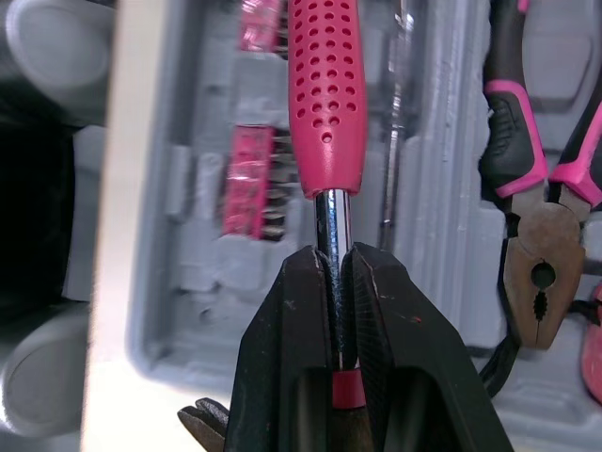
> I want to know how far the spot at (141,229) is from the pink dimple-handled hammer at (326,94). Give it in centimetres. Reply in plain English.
Measured point to point, the spot at (141,229) and the pink dimple-handled hammer at (326,94) are 9.9 cm apart.
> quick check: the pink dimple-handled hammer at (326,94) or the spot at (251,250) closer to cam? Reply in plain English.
The pink dimple-handled hammer at (326,94) and the spot at (251,250) differ in depth, and the closer of them is the pink dimple-handled hammer at (326,94).
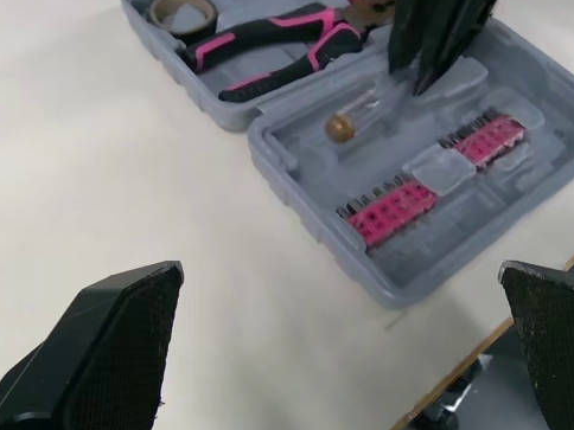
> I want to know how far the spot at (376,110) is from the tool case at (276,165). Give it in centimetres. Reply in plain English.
Measured point to point, the spot at (376,110) and the tool case at (276,165) are 7.6 cm apart.
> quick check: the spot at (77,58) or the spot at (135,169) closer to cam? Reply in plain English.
The spot at (77,58) and the spot at (135,169) differ in depth, and the closer of them is the spot at (135,169).
